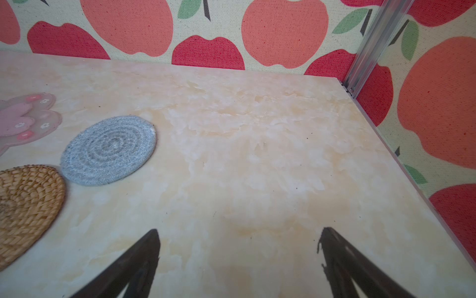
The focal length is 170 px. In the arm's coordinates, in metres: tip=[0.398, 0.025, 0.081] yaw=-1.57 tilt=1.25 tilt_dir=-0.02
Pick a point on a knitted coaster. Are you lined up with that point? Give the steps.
Knitted coaster: pixel (109, 150)
Where the gripper would land if lowered vertically: (233, 265)
Offset right in the image ≈ -0.159 m
Offset up in the image ≈ 0.111 m
Image right, in the arm's axes = (cos(yaw), sin(yaw)) = (cos(-1.57), sin(-1.57)) = (0.001, -1.000)
Image up, in the arm's axes = (-sin(yaw), cos(yaw)) = (1.000, 0.001)
Move = offset right × image right + offset up × image up = -0.159 × (0.001, -1.000) + 0.111 × (1.000, 0.001) = (0.111, 0.159) m
New position = tip + move = (0.398, 0.025) + (0.111, 0.159) = (0.509, 0.184) m
Distance to move = √(0.111² + 0.159²) = 0.194 m
Lined up (within 0.02 m)? 0.194 ≥ 0.02, so no
